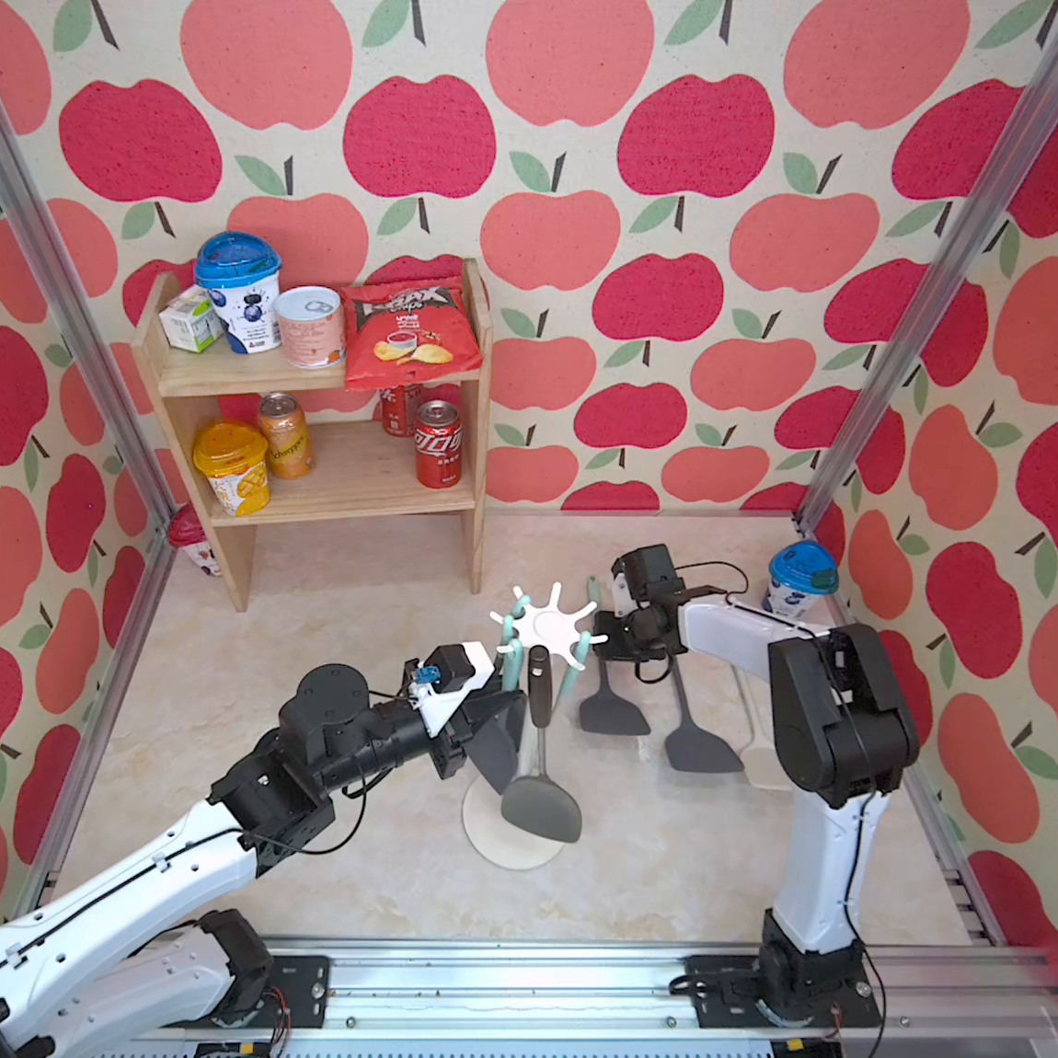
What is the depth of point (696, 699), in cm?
99.2
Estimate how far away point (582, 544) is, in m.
1.20
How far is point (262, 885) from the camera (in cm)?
83.8
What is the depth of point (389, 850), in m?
0.86
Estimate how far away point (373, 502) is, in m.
0.96
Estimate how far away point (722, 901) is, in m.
0.82
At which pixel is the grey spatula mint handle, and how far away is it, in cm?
(690, 749), 92.5 cm
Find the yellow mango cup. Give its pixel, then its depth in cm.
(239, 480), 88.4 cm
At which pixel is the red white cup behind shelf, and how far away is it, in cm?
(186, 532), 107.0 cm
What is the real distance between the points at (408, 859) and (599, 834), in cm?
24.7
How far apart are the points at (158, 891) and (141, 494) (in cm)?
88.8
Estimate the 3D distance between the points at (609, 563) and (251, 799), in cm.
78.8
